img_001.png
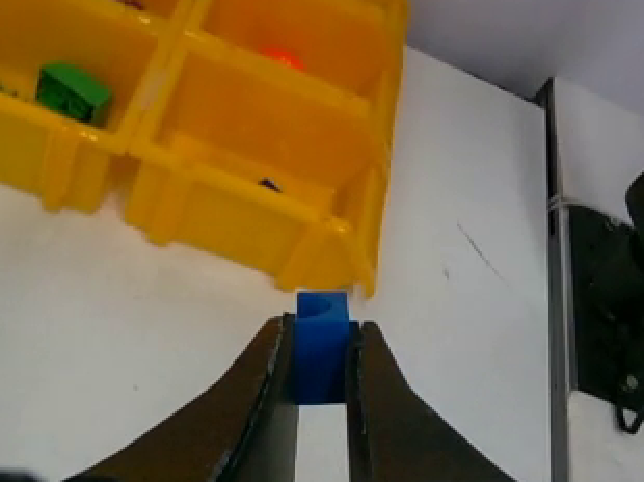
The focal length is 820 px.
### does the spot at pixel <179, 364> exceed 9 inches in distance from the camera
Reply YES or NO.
YES

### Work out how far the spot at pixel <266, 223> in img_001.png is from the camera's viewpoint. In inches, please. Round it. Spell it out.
twenty inches

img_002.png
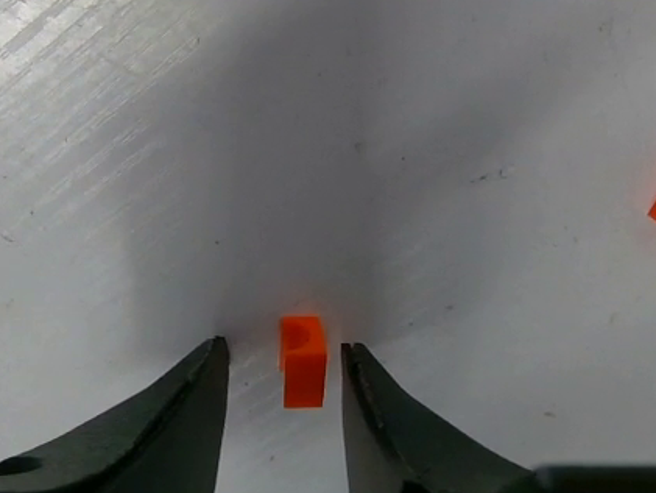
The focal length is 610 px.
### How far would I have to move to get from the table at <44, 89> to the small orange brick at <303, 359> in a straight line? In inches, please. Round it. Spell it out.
three inches

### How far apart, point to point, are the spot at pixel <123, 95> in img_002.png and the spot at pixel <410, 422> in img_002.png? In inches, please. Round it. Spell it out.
three inches

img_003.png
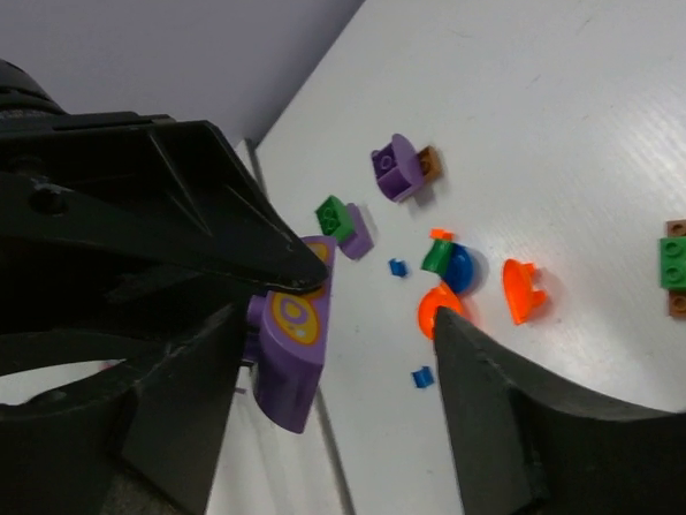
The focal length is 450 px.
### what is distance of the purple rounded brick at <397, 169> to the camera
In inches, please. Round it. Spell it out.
seventeen inches

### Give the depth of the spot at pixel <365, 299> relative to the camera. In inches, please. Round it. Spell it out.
twenty inches

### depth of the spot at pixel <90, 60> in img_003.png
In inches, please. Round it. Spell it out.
twenty-five inches

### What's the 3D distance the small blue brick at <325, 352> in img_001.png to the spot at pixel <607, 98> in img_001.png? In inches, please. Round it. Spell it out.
thirty-one inches

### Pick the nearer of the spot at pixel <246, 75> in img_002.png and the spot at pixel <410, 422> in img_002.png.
the spot at pixel <410, 422> in img_002.png

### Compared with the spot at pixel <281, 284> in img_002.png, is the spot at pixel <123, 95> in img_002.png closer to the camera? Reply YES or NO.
YES

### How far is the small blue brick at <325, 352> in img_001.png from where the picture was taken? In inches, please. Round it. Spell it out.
six inches

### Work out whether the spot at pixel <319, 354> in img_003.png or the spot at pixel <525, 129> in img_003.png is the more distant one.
the spot at pixel <525, 129> in img_003.png

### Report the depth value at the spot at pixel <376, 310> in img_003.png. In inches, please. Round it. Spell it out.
nineteen inches

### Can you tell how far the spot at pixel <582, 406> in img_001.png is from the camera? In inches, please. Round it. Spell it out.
twenty-three inches

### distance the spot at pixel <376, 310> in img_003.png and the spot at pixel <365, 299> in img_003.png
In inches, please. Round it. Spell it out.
one inch

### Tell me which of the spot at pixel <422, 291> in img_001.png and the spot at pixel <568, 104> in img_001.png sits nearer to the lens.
the spot at pixel <422, 291> in img_001.png

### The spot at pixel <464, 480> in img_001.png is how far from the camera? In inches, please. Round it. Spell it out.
three inches

